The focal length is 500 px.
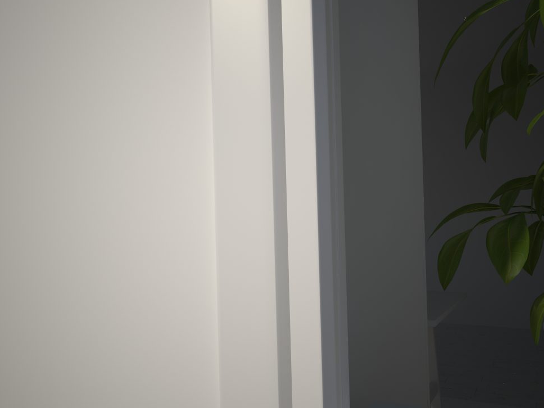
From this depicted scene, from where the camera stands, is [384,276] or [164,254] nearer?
[164,254]

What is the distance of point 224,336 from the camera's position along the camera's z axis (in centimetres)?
30

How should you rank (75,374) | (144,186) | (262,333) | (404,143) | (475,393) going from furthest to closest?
(475,393) > (404,143) > (75,374) > (144,186) > (262,333)

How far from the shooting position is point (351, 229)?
595 mm

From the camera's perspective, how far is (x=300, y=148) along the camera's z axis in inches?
10.8

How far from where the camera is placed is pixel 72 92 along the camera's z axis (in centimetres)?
38

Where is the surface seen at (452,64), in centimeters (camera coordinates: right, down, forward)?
(178, -137, 497)

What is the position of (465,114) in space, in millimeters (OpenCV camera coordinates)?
(1927, -891, 5002)

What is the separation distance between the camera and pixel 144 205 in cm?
34

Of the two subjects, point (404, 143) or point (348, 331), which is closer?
point (348, 331)

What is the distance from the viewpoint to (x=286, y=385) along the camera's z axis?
0.91 ft

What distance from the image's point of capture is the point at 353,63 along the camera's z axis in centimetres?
63

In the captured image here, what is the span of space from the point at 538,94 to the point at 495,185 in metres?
0.92

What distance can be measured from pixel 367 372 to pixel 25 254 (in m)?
0.43

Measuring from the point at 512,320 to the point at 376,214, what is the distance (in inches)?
186

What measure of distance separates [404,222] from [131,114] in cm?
57

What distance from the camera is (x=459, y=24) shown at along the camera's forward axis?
397 cm

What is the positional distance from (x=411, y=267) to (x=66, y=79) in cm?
64

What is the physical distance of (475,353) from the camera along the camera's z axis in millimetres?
3844

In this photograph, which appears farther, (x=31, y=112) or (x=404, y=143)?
(x=404, y=143)

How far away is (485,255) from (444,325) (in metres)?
0.79

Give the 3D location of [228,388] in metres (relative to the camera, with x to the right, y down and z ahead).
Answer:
(-0.03, 0.11, 0.29)

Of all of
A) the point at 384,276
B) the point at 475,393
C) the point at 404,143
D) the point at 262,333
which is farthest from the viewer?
the point at 475,393
